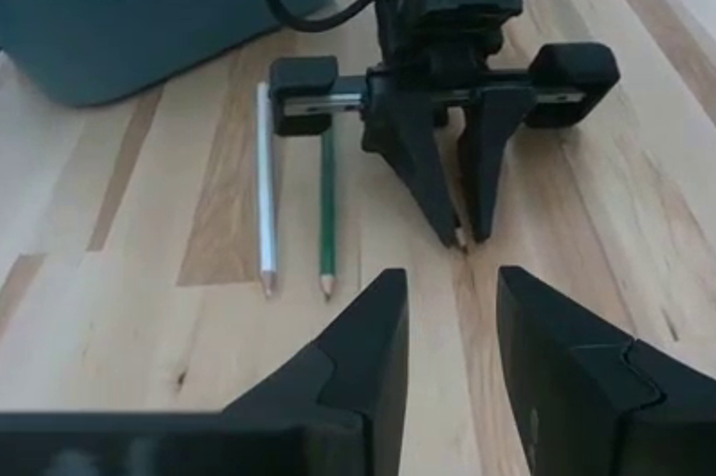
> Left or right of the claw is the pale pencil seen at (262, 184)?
left
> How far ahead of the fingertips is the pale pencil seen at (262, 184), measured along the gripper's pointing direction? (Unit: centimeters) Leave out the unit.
21.3
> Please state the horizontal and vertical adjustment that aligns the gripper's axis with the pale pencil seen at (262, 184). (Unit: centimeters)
left 8.7, down 5.9
